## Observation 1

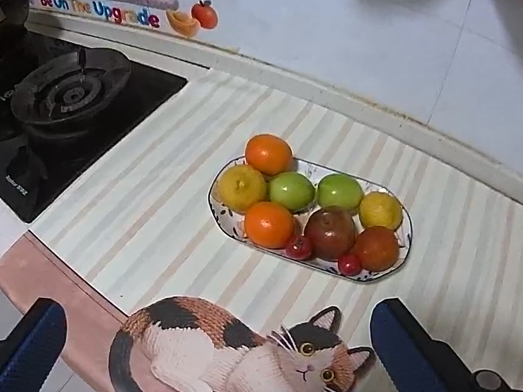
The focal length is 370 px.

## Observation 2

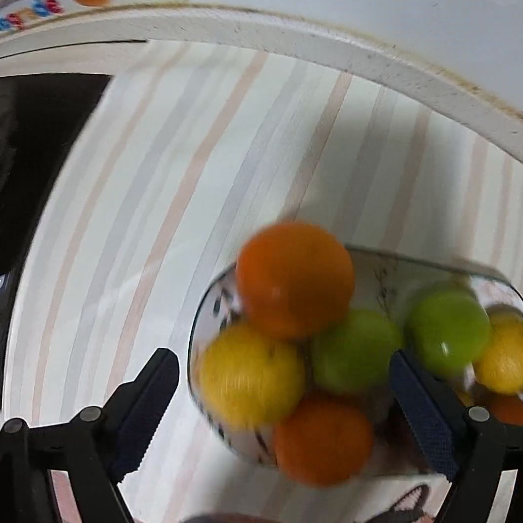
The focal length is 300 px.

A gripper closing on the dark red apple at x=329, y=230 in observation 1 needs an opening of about 58mm.
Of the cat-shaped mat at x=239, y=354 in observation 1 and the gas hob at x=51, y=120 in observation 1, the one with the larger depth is the gas hob.
